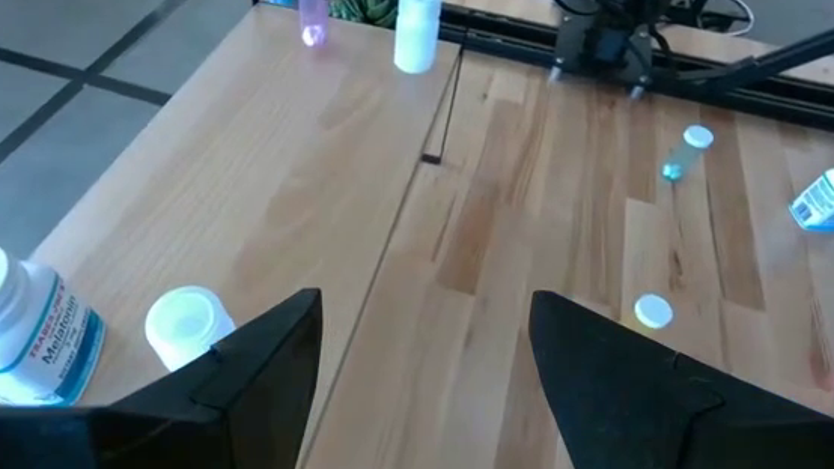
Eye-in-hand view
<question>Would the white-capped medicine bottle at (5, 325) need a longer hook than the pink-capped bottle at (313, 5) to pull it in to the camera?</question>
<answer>No</answer>
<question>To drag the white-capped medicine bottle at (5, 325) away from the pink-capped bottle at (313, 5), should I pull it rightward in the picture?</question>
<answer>No</answer>
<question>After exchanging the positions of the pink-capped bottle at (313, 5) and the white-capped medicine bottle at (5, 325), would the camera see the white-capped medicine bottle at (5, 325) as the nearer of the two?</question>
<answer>No</answer>
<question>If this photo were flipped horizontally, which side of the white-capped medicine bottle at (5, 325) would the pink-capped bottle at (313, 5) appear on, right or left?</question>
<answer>Left</answer>
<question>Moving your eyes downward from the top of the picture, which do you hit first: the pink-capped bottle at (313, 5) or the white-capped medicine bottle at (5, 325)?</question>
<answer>The pink-capped bottle</answer>
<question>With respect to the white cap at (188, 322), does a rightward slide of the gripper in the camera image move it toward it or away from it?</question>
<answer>Away from it</answer>
